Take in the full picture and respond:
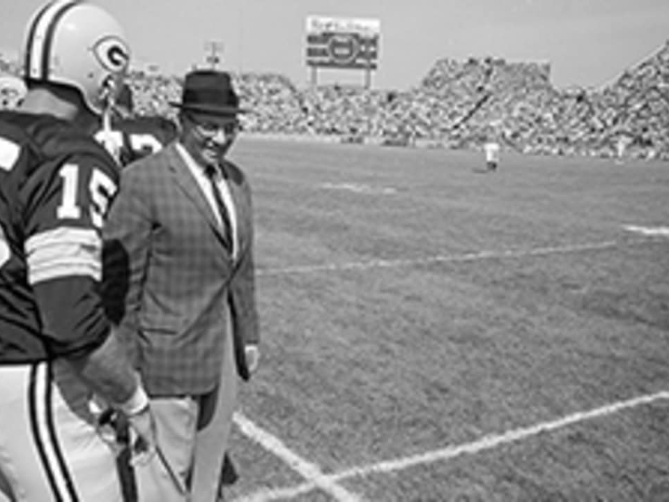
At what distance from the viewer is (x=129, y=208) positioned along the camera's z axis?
2745mm

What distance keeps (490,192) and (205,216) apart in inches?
725

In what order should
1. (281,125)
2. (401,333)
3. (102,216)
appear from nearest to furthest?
(102,216)
(401,333)
(281,125)

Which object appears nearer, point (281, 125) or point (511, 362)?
point (511, 362)

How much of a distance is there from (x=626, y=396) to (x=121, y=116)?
4.36 m

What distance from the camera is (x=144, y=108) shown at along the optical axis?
5820 cm

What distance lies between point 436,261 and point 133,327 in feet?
25.9

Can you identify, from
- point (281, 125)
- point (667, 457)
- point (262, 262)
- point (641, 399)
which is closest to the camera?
point (667, 457)

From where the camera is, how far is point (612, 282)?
31.3 feet

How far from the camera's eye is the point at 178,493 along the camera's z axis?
290 centimetres

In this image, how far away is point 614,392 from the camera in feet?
18.3

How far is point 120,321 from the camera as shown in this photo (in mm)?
2857

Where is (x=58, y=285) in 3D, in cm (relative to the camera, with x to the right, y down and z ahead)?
(-70, 9, 174)

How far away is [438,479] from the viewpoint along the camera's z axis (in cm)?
404

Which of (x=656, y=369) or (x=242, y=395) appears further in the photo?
(x=656, y=369)

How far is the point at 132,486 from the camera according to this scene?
3773 millimetres

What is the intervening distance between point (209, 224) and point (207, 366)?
58cm

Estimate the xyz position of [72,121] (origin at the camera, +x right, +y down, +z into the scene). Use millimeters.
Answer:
(-758, -373, 1991)

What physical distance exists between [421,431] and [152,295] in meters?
2.46

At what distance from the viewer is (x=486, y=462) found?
14.1 ft

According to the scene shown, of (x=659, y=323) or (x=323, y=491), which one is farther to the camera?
(x=659, y=323)

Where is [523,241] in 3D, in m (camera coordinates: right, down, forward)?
(3.27, -0.16, 12.35)

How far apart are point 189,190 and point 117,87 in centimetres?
74
